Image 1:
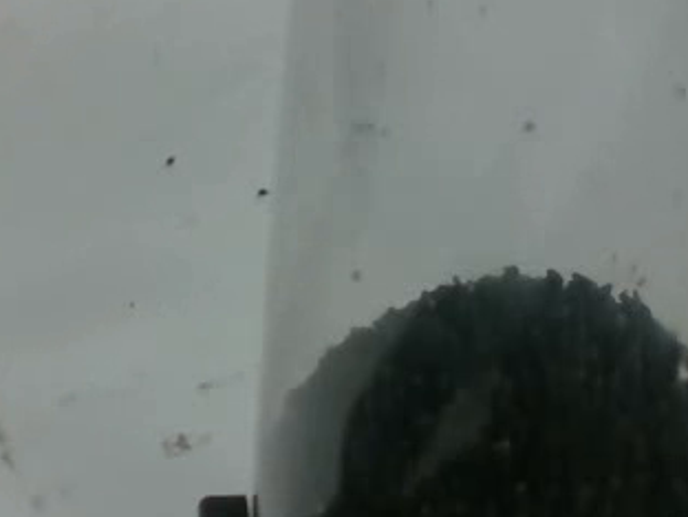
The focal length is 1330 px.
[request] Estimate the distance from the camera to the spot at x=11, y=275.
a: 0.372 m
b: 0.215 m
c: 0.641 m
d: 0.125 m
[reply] a
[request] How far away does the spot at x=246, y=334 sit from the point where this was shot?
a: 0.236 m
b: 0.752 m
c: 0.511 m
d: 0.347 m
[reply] d
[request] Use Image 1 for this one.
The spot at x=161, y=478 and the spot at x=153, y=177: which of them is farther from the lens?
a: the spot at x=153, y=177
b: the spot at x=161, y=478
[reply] a
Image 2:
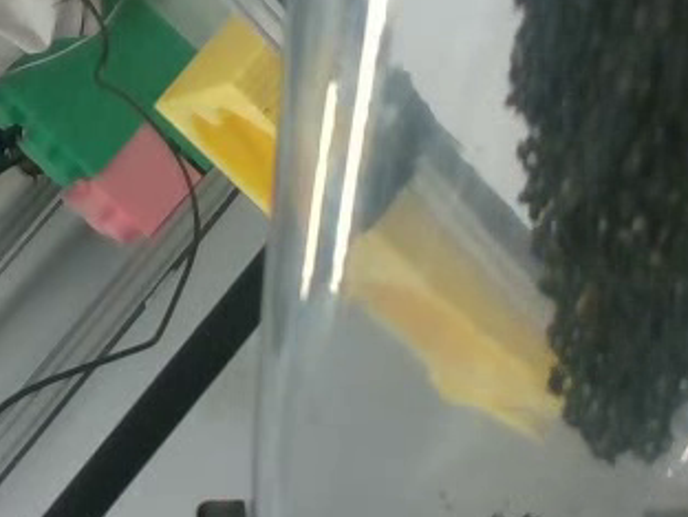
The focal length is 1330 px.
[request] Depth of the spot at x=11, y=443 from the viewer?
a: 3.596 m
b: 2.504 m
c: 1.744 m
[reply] b
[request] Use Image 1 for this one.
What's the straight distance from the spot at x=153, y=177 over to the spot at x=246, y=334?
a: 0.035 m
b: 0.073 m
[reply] b
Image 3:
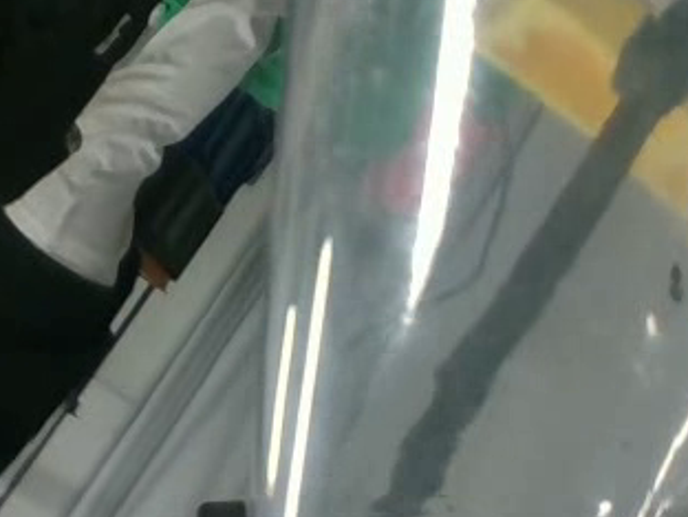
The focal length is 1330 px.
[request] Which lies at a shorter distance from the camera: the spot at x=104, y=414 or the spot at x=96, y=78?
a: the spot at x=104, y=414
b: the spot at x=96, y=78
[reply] b
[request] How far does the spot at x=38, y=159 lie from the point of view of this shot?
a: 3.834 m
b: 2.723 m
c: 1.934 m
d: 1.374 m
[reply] d
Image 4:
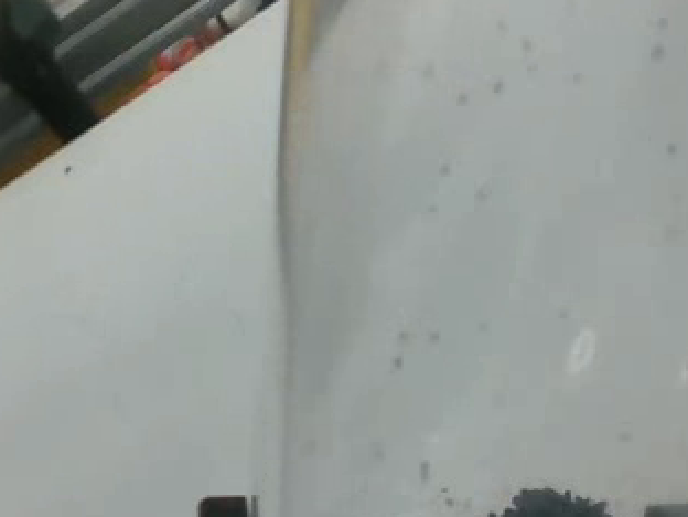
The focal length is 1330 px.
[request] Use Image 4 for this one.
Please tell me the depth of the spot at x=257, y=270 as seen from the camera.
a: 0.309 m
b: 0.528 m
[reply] b
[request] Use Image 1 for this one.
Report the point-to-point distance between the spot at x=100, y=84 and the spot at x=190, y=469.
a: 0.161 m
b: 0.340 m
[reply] a
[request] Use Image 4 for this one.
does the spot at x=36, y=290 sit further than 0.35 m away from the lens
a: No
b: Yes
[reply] b
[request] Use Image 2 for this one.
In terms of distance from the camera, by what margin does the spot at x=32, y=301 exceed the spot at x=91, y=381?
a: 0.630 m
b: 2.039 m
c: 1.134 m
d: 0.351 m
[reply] a
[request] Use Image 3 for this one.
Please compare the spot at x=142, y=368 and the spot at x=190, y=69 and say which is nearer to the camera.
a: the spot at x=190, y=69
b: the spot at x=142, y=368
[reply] a
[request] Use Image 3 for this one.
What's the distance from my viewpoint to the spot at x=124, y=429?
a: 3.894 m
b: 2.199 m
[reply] a
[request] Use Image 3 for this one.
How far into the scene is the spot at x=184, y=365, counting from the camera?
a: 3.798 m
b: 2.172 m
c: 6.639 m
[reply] a
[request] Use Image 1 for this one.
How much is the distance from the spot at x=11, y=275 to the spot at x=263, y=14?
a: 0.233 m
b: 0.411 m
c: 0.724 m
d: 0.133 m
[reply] d
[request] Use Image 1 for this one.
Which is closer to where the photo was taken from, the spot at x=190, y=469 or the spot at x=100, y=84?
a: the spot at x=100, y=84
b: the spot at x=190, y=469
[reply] b
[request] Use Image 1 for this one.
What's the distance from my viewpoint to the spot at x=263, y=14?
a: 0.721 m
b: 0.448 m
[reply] b
